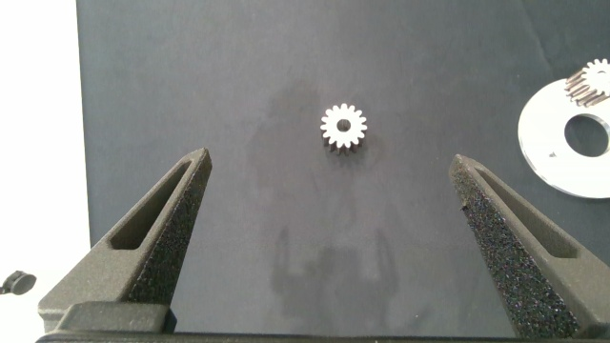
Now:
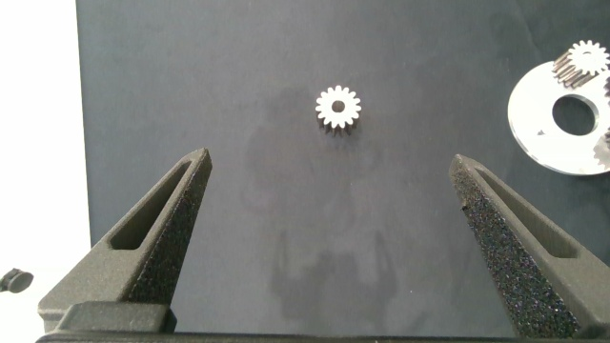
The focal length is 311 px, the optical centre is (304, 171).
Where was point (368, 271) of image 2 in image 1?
[372, 294]
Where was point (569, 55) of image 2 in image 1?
[583, 74]
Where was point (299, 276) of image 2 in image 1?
[302, 299]
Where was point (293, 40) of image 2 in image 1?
[297, 54]
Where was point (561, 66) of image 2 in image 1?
[575, 84]
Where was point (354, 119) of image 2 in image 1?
[359, 139]
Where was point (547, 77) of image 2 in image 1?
[560, 96]
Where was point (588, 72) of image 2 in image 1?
[603, 93]
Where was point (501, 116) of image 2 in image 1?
[511, 136]
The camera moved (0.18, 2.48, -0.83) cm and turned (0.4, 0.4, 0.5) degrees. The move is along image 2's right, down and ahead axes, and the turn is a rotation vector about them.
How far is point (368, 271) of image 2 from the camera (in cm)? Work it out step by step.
Same point in image 1: (372, 294)
Lens distortion: small
Without the rotation = (372, 294) rotated by (-0.4, -0.4, -0.5) degrees = (371, 296)
Shift in y = 296 - 271 = 25 px
Pixels from centre = 296 - 171 = 125 px
Depth = (focal length · move down - pixels from centre · move ahead) / shift = (311 · 2.48 - 125 · (-0.83)) / 25 = (771.28 - (-103.75)) / 25 = 875.03 / 25 = 35.0 cm
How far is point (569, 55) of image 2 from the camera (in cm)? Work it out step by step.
Same point in image 1: (583, 74)
Lens distortion: small
Without the rotation = (583, 74) rotated by (-0.4, -0.4, -0.5) degrees = (578, 75)
Shift in y = 75 - 55 = 20 px
Pixels from centre = 75 - 171 = -96 px
Depth = (focal length · move down - pixels from centre · move ahead) / shift = (311 · 2.48 - (-96) · (-0.83)) / 20 = (771.28 - 79.68) / 20 = 691.6 / 20 = 34.6 cm
